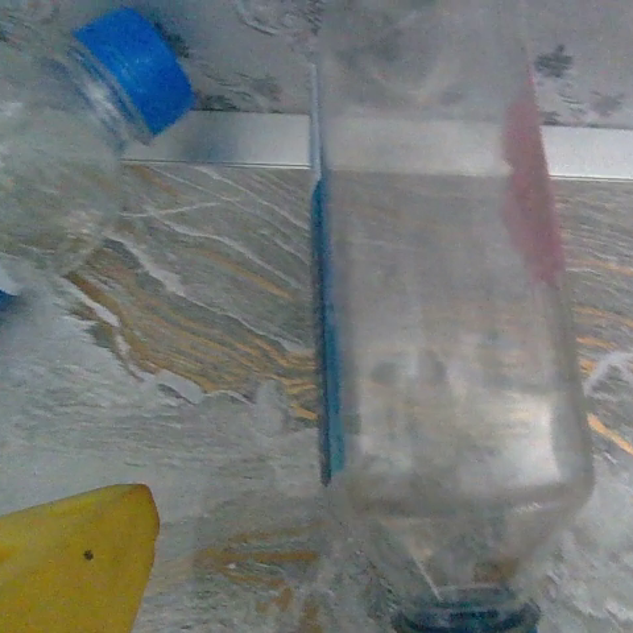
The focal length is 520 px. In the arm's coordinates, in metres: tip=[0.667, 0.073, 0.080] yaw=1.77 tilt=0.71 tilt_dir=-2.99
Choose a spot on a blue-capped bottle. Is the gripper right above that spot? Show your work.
Blue-capped bottle: pixel (57, 104)
Going straight down, the gripper lands at: (392, 493)
Error right in the image ≈ -0.080 m
Error up in the image ≈ 0.090 m
Image right, in the arm's axes = (cos(yaw), sin(yaw)) = (cos(1.77), sin(1.77)) = (-0.198, 0.980)
Image up, in the arm's axes = (-sin(yaw), cos(yaw)) = (-0.980, -0.198)
Move = error right × image right + error up × image up = -0.080 × (-0.198, 0.980) + 0.090 × (-0.980, -0.198) = (-0.072, -0.096) m
Goal = tip + move = (0.667, 0.073) + (-0.072, -0.096) = (0.595, -0.023) m
Distance to move = √((-0.072)² + (-0.096)²) = 0.120 m
Lined up (within 0.02 m)? 0.120 ≥ 0.02, so no
